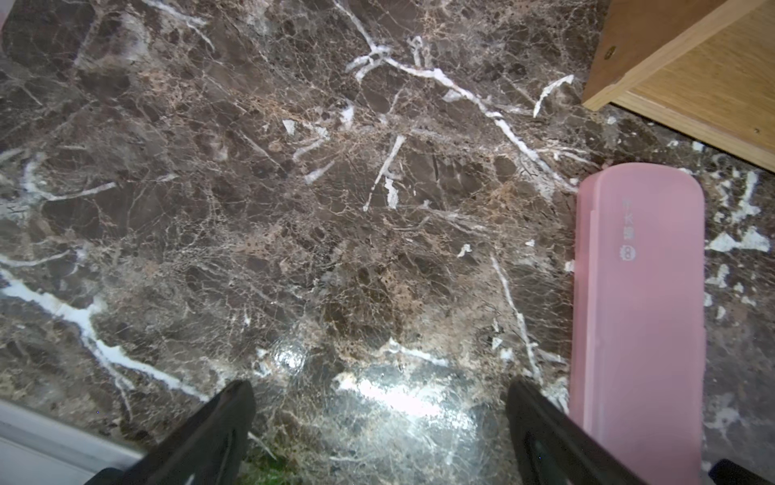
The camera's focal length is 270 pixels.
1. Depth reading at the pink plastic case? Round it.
From the lens, the pink plastic case is about 0.17 metres away.
